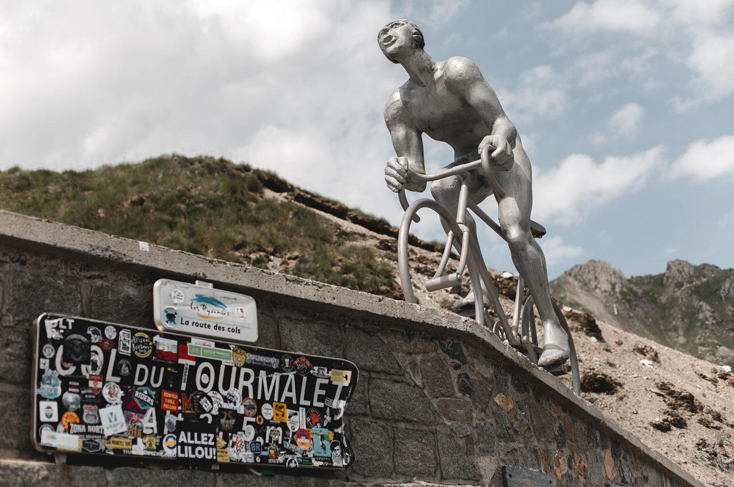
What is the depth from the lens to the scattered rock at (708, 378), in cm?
1183.6
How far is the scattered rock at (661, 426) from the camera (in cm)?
951.6
